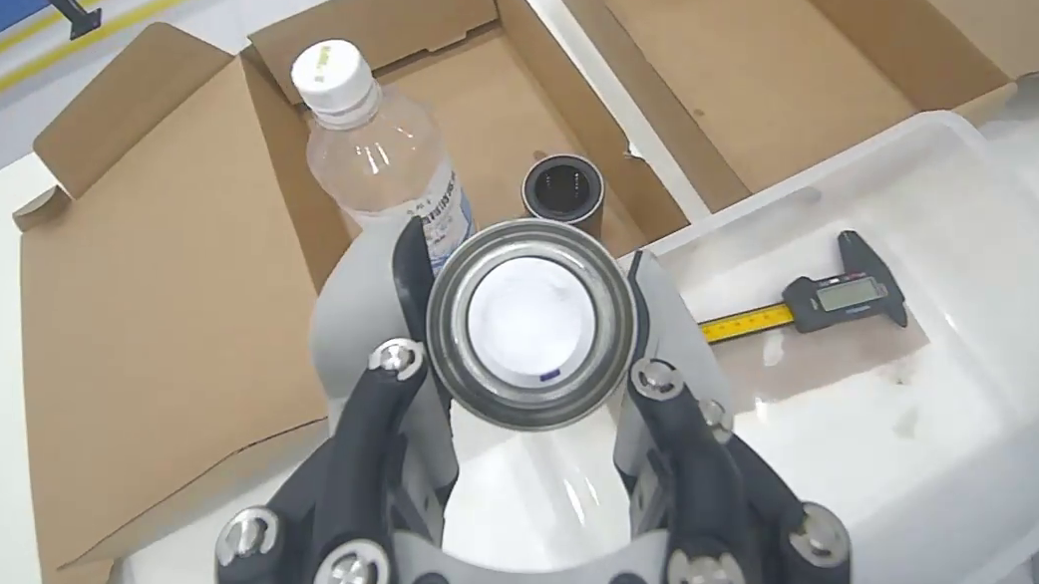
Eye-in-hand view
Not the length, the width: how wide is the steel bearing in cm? roughly 4.7 centimeters
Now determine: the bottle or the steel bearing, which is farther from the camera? the bottle
